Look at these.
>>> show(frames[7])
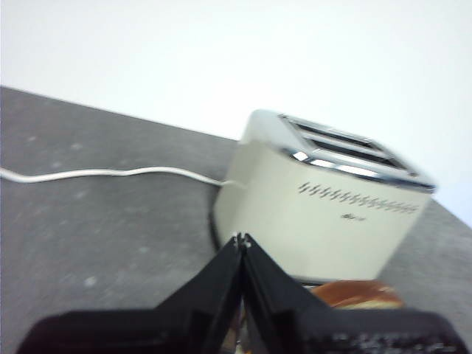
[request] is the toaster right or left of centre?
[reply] right
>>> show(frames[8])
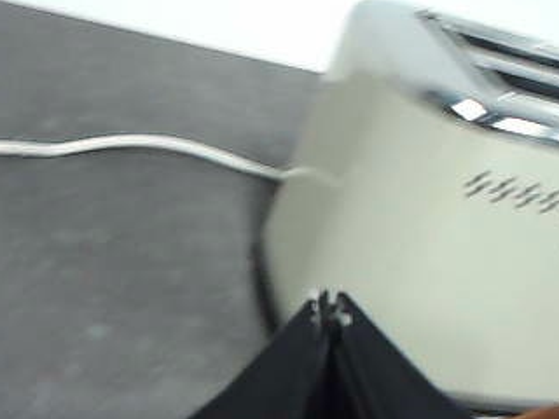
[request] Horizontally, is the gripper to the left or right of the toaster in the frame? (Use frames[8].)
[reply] left
